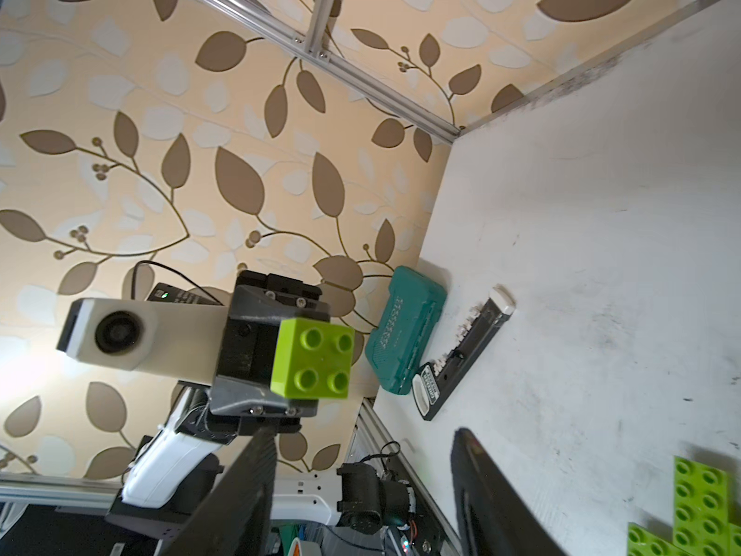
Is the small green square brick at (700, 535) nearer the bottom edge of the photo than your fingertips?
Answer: Yes.
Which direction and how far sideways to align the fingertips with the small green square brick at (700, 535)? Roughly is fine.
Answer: Right: 25 cm.
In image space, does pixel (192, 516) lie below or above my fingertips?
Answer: Below.
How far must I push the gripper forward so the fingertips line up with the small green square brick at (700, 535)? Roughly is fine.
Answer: About 7 cm.
